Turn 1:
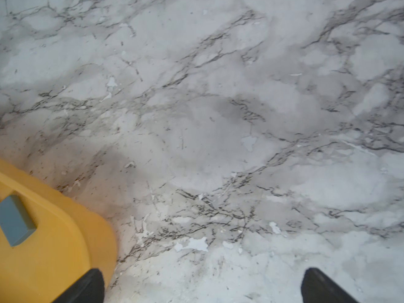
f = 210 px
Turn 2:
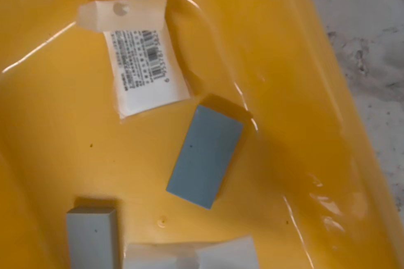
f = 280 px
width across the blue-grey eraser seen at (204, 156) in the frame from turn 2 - 1.0 inches
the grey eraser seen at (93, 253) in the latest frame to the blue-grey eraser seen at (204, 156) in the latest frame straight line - 3.1 inches
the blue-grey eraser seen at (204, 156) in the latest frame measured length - 1.7 inches
